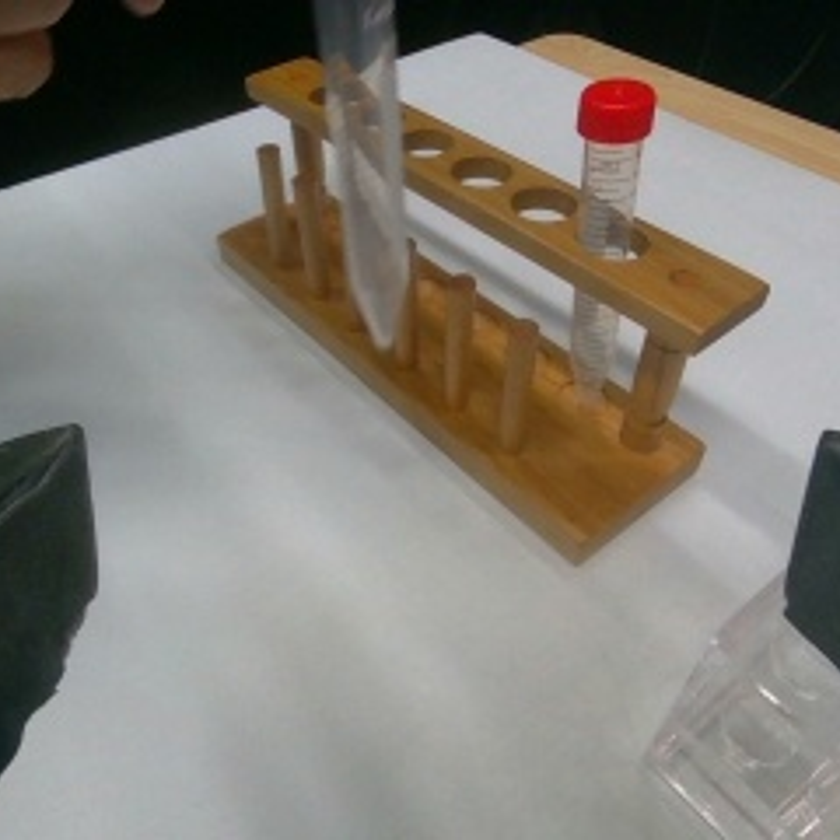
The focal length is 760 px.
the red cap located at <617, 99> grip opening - 2 cm
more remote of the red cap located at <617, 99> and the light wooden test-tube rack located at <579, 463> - The light wooden test-tube rack
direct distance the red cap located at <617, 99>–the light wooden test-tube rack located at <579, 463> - 12 cm
